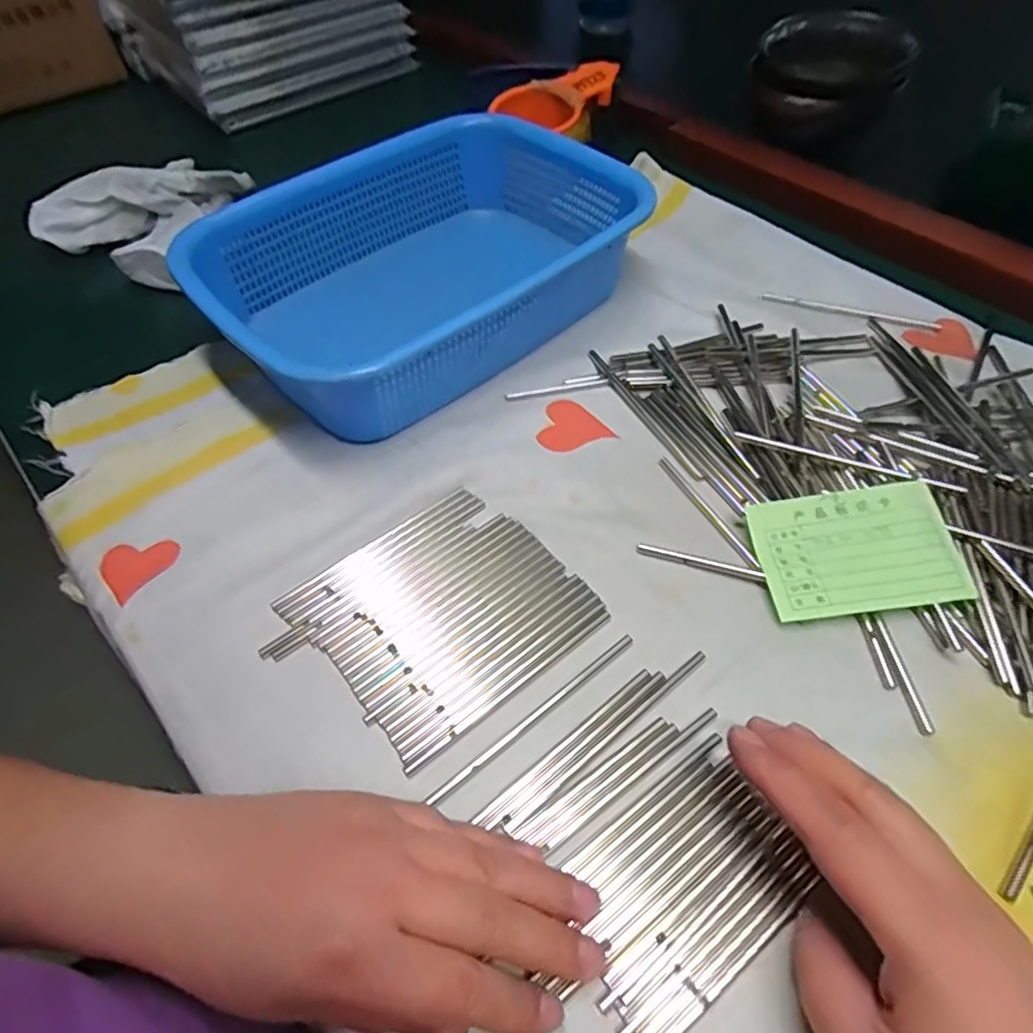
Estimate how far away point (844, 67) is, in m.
0.517
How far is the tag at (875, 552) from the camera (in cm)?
31.2
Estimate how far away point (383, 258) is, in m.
0.400
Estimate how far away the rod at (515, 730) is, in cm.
28.2
